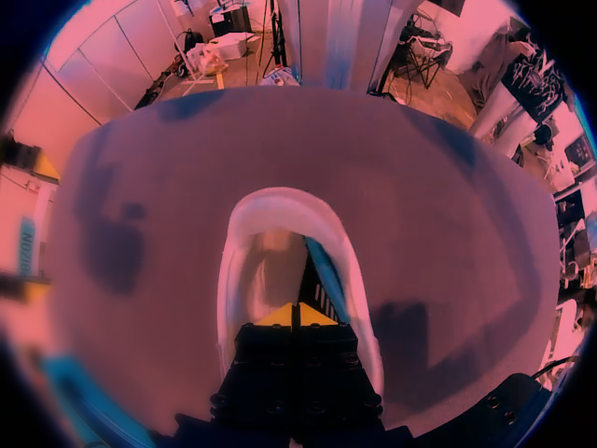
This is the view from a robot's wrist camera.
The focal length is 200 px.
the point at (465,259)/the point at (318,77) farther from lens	The point at (318,77).
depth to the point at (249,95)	24.4 cm.
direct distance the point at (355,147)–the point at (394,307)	18.4 cm.
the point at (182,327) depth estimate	17.7 cm.
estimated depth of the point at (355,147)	21.4 cm.
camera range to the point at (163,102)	26.1 cm.
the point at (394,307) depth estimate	17.4 cm.
